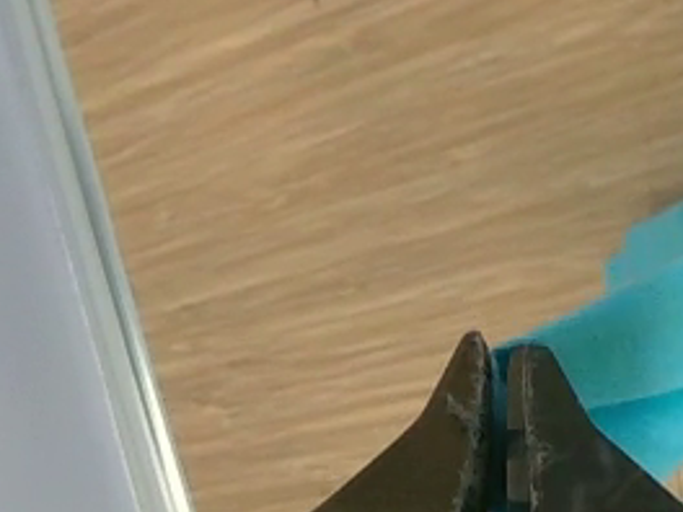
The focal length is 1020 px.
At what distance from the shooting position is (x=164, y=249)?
1.200ft

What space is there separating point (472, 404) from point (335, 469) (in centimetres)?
23.0

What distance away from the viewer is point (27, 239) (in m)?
0.440

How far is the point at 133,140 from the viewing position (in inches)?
14.42

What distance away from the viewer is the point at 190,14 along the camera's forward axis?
34.4cm

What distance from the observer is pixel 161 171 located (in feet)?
1.185

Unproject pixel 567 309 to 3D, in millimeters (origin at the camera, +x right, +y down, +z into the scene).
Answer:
(64, 15, 282)

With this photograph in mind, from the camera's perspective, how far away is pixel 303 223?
0.330 metres

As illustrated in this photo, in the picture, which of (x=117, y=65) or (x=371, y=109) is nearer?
(x=371, y=109)

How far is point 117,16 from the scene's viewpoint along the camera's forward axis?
0.362 m

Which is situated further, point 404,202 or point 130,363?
point 130,363

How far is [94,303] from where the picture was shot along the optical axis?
0.425m

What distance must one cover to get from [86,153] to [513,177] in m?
0.175

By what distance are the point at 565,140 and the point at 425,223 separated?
5.2 centimetres

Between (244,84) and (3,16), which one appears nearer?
(244,84)

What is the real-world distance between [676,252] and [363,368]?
11.1 centimetres

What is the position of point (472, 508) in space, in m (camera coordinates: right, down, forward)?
(0.011, 0.022, 0.087)
